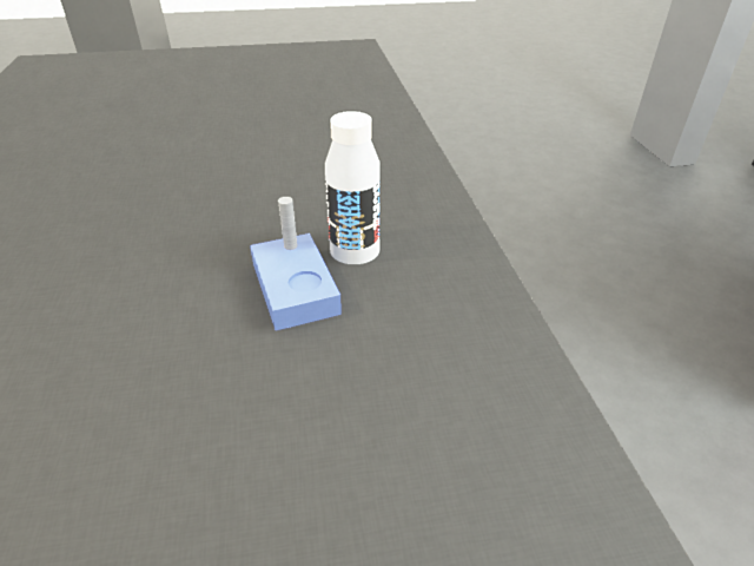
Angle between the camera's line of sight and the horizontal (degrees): 39°
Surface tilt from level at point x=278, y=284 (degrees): 0°
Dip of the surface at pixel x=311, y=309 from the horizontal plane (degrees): 90°
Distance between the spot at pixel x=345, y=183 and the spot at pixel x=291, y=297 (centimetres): 10 cm
